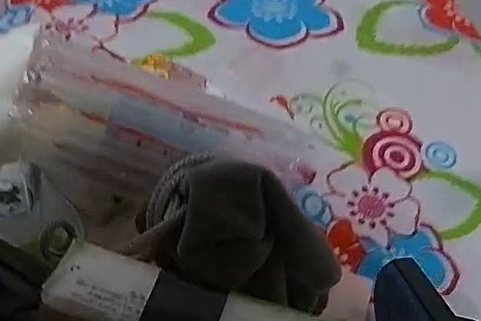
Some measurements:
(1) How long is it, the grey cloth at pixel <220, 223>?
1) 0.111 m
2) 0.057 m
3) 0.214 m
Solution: 2) 0.057 m
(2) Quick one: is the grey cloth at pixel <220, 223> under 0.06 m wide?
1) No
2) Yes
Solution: 2) Yes
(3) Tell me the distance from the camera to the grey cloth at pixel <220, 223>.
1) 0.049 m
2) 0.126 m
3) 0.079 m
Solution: 2) 0.126 m
